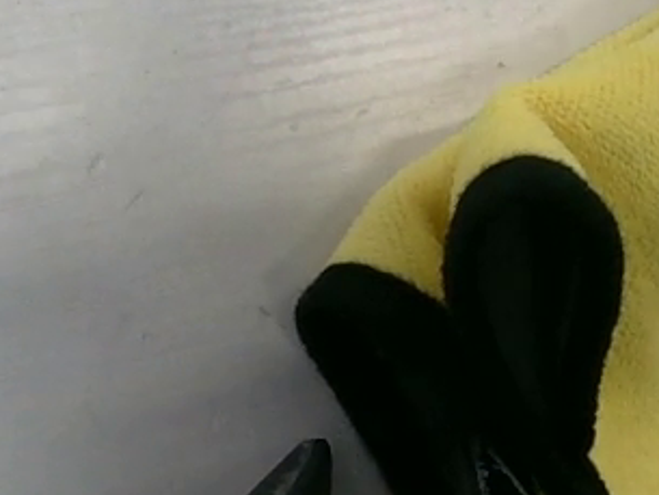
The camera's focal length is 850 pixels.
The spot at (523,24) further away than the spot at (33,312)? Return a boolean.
true
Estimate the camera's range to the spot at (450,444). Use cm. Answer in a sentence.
The distance between the lens and the spot at (450,444) is 14.3 cm.
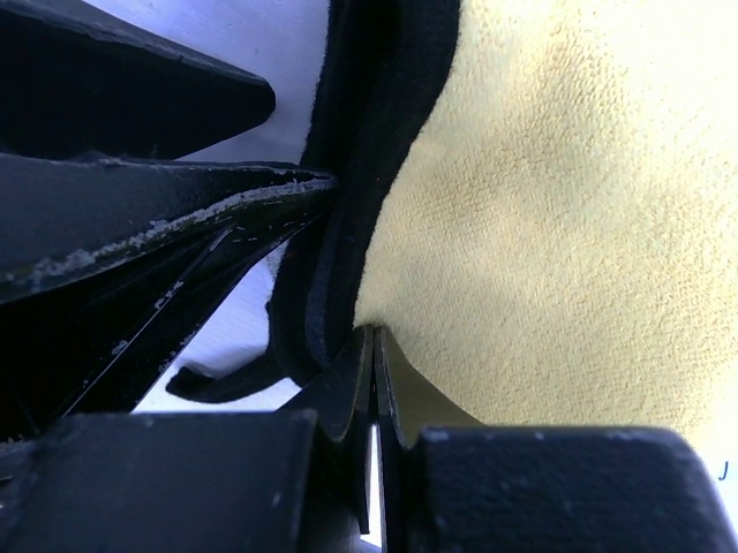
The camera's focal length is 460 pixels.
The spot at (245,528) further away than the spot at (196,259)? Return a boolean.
false
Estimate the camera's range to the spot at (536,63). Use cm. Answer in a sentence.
The distance between the lens and the spot at (536,63) is 9.1 cm.
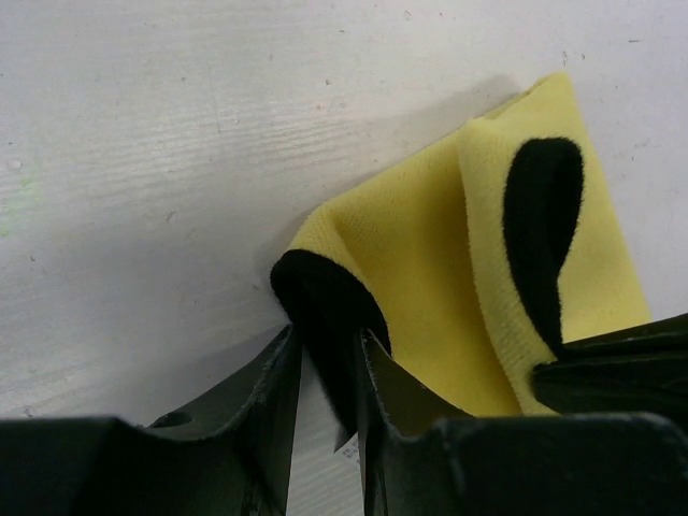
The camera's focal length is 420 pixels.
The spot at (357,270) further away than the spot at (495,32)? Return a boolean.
false
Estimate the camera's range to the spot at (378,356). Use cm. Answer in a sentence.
The distance between the lens and the spot at (378,356) is 11.1 cm.
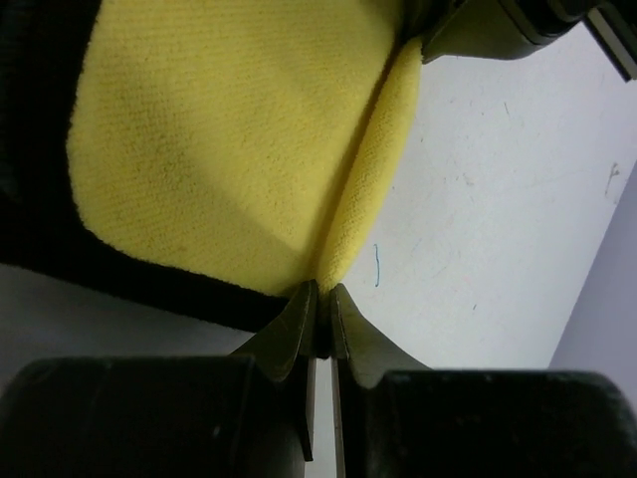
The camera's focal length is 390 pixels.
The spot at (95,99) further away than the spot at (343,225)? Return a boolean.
false
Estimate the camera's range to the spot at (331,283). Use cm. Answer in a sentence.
The distance between the lens and the spot at (331,283) is 15.6 cm.
